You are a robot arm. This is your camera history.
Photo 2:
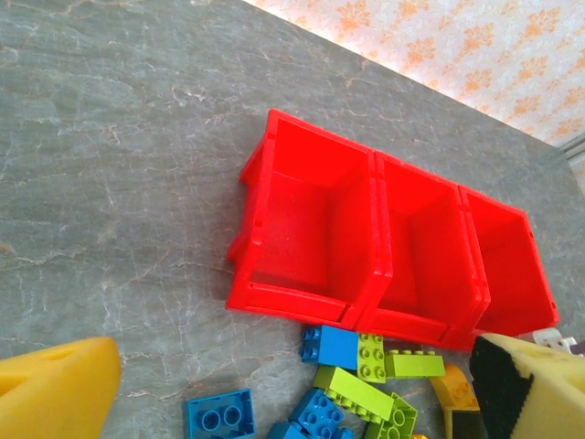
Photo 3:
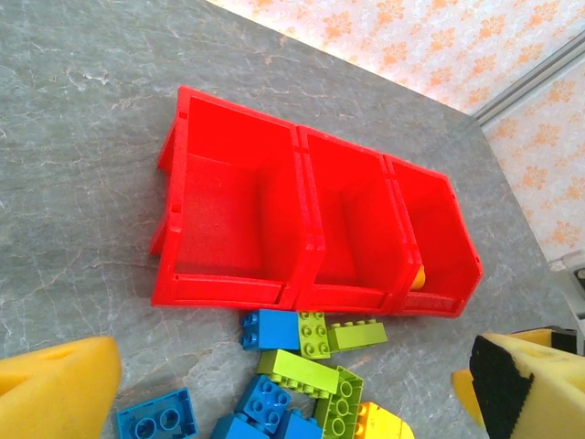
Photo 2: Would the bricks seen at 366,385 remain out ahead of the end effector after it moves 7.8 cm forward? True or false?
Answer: true
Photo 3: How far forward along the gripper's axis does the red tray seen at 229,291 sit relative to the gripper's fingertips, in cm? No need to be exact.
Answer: 16 cm
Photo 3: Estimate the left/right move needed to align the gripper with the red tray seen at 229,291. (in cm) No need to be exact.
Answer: left by 5 cm
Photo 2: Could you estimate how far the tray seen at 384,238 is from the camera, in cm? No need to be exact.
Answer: 33 cm
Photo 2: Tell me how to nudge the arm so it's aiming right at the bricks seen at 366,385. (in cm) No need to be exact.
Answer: right by 6 cm; down by 19 cm
